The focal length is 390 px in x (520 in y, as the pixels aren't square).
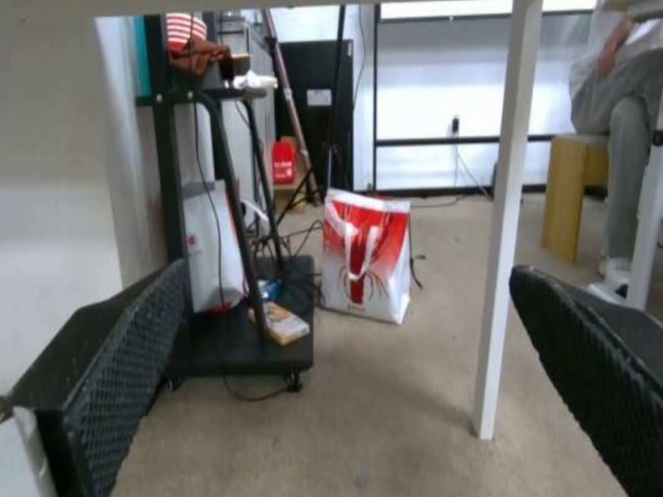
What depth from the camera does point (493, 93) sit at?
2.844 m

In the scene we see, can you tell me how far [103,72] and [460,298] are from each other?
1.235 meters

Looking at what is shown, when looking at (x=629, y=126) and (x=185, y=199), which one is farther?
(x=629, y=126)

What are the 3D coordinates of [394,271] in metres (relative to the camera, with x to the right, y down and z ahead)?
(0.201, 0.056, 1.273)

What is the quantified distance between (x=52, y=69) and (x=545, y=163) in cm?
302.0

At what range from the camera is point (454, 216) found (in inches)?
96.99

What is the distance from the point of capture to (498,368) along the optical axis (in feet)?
2.689

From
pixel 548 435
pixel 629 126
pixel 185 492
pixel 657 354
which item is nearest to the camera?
pixel 657 354

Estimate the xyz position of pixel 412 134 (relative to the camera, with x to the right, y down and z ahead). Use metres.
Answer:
(0.590, -0.618, 2.893)

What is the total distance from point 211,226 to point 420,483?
0.710 metres

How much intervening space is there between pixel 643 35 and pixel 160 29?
163.8 centimetres

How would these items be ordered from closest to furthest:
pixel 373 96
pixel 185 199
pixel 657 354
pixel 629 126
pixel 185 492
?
pixel 657 354 < pixel 185 492 < pixel 185 199 < pixel 629 126 < pixel 373 96

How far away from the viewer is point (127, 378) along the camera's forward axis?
8.4 cm

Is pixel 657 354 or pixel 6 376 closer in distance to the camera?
pixel 657 354

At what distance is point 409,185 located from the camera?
2.960 metres

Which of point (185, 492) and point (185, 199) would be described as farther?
point (185, 199)

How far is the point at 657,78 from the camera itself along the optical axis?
141.1cm

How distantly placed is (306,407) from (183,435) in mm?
288

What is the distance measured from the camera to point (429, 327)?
1.282 metres

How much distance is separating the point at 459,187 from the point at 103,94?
2596 millimetres

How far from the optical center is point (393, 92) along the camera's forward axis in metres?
2.828

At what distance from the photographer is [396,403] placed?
969mm

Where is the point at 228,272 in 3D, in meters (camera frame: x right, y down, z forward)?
(-0.292, 0.053, 1.110)
